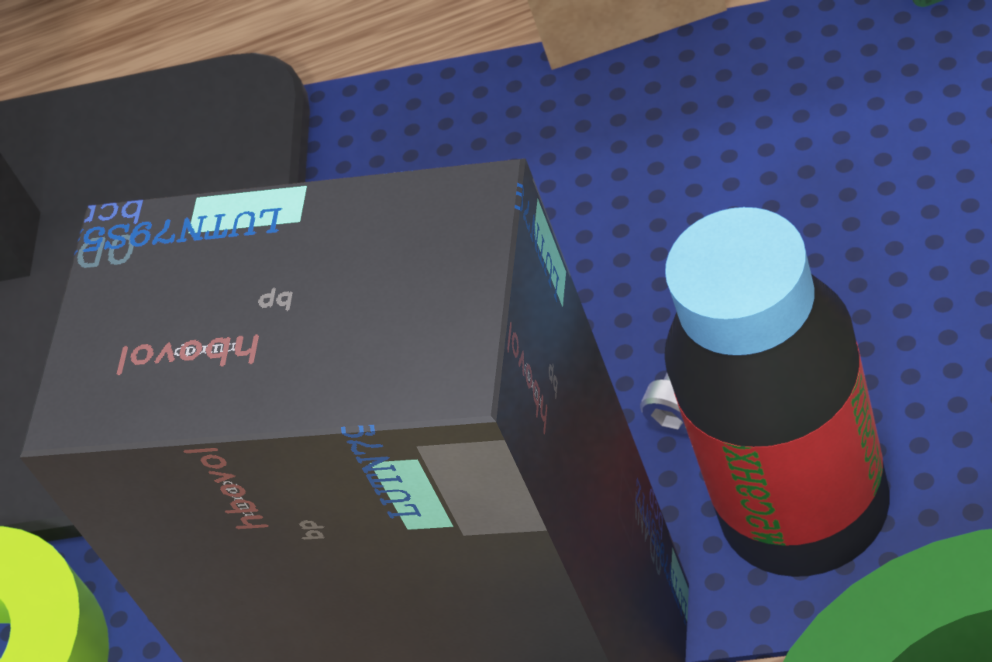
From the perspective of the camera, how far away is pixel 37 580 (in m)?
0.546

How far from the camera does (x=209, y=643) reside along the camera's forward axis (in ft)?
1.425

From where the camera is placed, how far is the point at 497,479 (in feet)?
1.224

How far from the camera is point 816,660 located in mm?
444

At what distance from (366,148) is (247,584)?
247 millimetres

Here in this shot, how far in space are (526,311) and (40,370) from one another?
25.8 cm

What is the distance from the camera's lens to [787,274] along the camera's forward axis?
0.442 meters

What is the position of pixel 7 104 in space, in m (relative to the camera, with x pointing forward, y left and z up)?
(0.677, 0.157, 0.073)

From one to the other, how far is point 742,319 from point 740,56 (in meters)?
0.196

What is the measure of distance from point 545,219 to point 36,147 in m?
0.301

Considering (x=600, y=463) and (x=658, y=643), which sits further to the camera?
(x=658, y=643)

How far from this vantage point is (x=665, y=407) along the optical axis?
0.533 m

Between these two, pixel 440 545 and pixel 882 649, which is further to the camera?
pixel 882 649

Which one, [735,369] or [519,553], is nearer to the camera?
[519,553]

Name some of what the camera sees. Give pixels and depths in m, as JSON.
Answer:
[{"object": "bottle", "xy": [773, 395], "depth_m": 0.454}]

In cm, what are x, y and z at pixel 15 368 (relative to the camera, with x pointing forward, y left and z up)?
(60.6, 13.8, -1.1)

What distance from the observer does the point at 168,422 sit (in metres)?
0.377

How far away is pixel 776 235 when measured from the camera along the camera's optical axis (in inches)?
17.68
